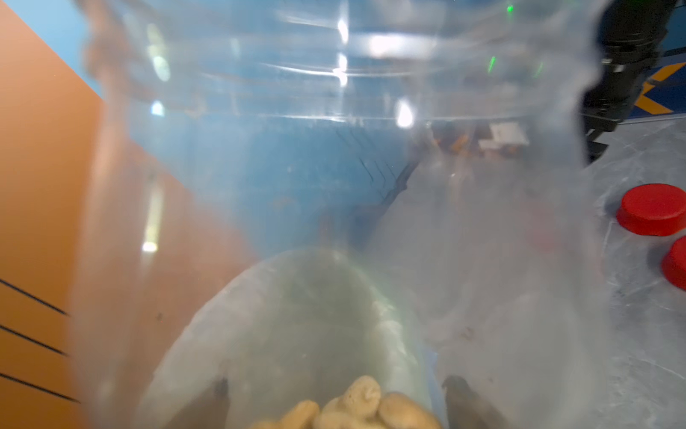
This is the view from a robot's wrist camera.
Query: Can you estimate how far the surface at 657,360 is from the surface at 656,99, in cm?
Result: 49 cm
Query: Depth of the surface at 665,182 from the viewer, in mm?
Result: 438 mm
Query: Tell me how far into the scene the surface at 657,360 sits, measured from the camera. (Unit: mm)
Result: 320 mm
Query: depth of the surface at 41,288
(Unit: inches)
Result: 13 in
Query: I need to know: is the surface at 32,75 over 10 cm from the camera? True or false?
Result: True
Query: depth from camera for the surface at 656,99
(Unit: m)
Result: 0.56 m
